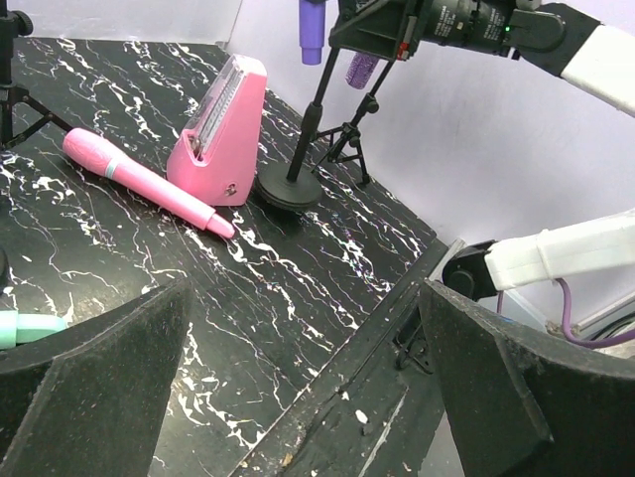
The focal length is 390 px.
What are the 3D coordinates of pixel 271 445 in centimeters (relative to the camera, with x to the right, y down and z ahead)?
(-3.8, 20.1, 38.2)

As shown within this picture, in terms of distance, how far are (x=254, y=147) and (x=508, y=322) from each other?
1.542 feet

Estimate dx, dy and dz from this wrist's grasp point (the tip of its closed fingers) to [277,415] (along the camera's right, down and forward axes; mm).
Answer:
(-32, 161, 250)

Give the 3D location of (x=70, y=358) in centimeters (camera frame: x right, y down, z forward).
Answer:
(-4.6, 2.2, 7.4)

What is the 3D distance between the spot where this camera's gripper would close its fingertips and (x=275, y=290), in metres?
0.367

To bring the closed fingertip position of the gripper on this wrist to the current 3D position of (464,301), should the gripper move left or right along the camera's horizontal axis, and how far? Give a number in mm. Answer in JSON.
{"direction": "right", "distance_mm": 48}

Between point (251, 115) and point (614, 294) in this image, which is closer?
point (251, 115)

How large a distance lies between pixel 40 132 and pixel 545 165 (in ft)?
2.637

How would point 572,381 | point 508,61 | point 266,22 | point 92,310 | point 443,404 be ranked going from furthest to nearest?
1. point 266,22
2. point 508,61
3. point 443,404
4. point 92,310
5. point 572,381

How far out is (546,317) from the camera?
0.791 m

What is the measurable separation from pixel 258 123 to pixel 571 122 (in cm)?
53.5

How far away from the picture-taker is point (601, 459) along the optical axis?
0.062m

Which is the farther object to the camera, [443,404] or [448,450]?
[443,404]

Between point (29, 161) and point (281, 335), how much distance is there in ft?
1.220

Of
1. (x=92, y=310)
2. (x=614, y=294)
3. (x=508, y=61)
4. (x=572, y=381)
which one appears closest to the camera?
(x=572, y=381)

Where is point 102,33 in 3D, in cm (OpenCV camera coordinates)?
(-39.1, -39.2, 72.4)

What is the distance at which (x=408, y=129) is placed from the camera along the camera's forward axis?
809 millimetres

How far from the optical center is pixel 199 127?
519mm

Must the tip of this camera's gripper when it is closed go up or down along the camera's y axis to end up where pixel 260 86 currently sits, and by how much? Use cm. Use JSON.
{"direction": "up", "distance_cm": 20.5}

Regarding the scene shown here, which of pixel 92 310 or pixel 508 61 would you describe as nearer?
pixel 92 310

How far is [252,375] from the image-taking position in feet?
1.367

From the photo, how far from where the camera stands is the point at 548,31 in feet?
1.317

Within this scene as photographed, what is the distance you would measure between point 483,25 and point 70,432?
51.7 cm

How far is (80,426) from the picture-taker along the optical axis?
77 mm

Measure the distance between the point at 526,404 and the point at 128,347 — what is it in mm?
92

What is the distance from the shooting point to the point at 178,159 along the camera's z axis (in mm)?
534

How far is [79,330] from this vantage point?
91 mm
